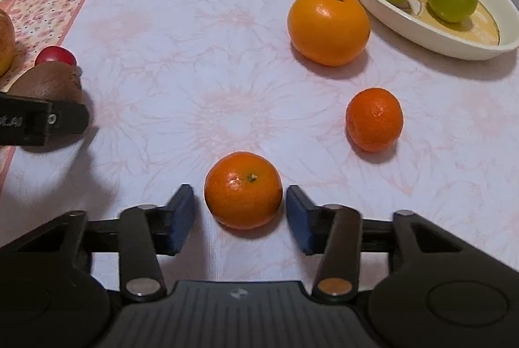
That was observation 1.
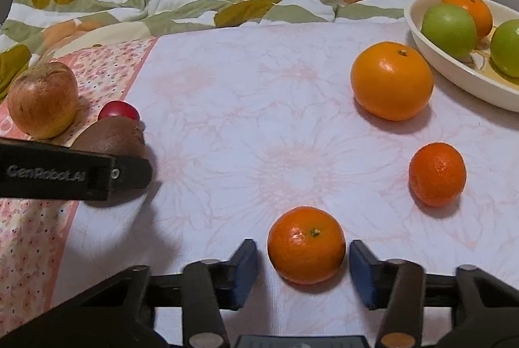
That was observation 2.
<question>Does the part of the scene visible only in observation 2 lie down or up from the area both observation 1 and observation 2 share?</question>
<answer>up</answer>
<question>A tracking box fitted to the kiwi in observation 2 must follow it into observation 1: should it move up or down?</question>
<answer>up</answer>
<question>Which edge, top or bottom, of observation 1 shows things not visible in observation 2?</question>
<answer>bottom</answer>
